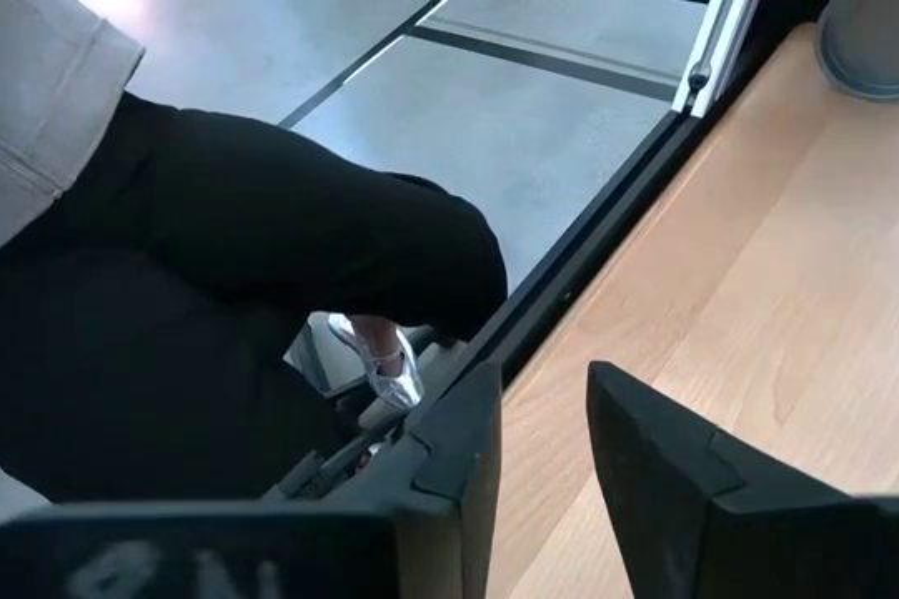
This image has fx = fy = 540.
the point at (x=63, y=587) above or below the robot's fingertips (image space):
below
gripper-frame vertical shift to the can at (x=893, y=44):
up: 8 cm
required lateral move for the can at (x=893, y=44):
right
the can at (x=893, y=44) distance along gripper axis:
20 cm
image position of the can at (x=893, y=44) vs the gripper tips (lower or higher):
higher
